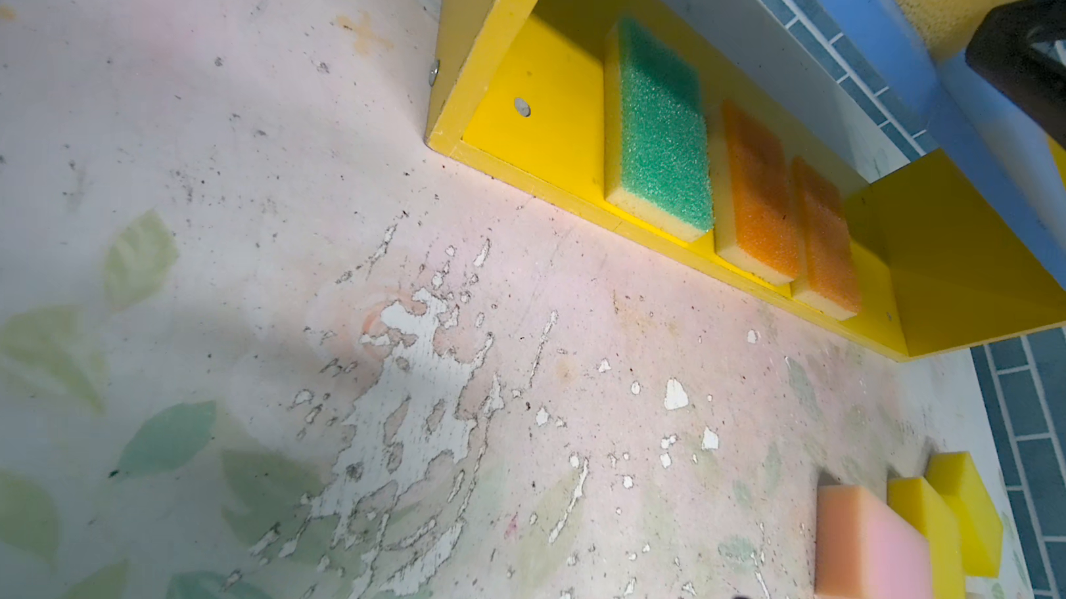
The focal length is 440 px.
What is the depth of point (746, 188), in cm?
29.7
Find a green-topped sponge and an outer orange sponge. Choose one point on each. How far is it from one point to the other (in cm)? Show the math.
Green-topped sponge: at (654, 118), depth: about 25.6 cm
Outer orange sponge: at (754, 227), depth: about 29.3 cm
Difference across the image: about 8.9 cm
Depth difference = 29.3 - 25.6 = 3.7 cm
Distance = sqrt(difference across the image^2 + depth difference^2) = sqrt(8.9^2 + 3.7^2) = 9.6 cm
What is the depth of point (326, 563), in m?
0.149
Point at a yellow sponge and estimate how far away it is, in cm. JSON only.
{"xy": [956, 482], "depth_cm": 41.2}
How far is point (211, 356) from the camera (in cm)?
14.5
